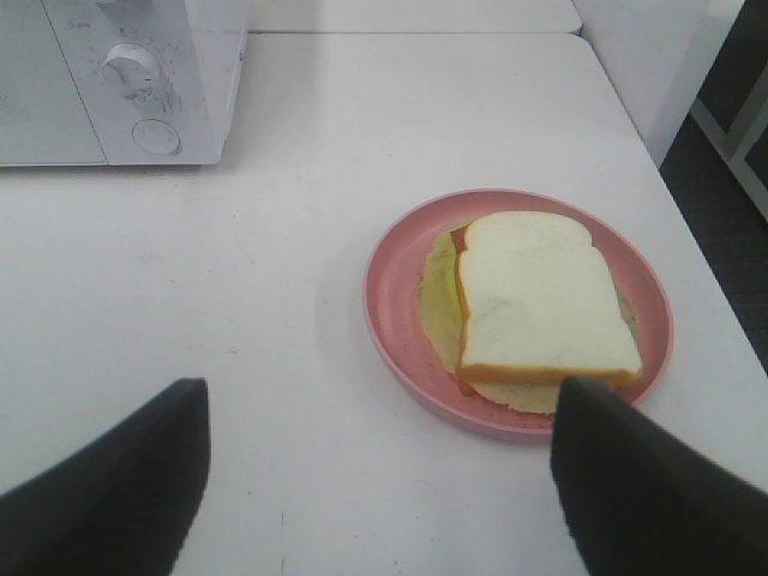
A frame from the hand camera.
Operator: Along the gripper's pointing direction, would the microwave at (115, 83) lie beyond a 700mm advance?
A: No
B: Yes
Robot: A
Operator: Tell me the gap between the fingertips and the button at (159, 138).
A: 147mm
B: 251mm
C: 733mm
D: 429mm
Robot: D
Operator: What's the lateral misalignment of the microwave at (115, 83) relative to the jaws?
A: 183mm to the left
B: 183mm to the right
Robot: A
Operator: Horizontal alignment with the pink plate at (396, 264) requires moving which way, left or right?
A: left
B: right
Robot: B
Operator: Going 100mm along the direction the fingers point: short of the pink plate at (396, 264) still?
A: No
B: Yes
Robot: B
